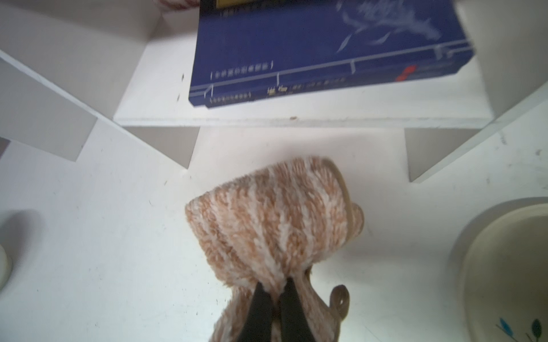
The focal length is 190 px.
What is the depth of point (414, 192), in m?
0.230
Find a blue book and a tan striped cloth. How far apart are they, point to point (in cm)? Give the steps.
Blue book: at (274, 48), depth ≈ 15.5 cm
Tan striped cloth: at (282, 232), depth ≈ 8.2 cm
Offset in the image plane ≈ 11.7 cm
Depth offset = 15.5 - 8.2 = 7.3 cm
Total distance = sqrt(offset in the image plane^2 + depth offset^2) = sqrt(11.7^2 + 7.3^2) = 13.8 cm
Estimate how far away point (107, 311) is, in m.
0.250
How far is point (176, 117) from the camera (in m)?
0.175
